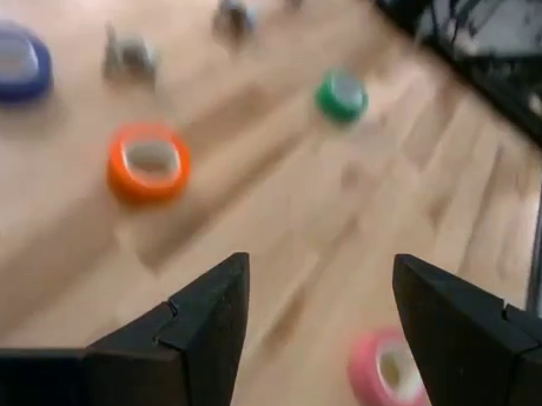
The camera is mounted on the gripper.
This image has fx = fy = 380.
What's farther from the viewpoint: pixel (376, 175) or pixel (511, 173)?
pixel (511, 173)
How far does pixel (216, 21) lie from the point of view of this shot?
463 millimetres
With pixel (173, 284) as zero, what's the depth of pixel (390, 99)?
265 millimetres
Which object lies further away from the lens, pixel (225, 8) or pixel (206, 258)?
pixel (225, 8)
Estimate how far pixel (206, 258) lies from pixel (376, 175) in the physical scene.
238 millimetres
Please estimate how far pixel (390, 99) lies from pixel (511, 173).
245 millimetres
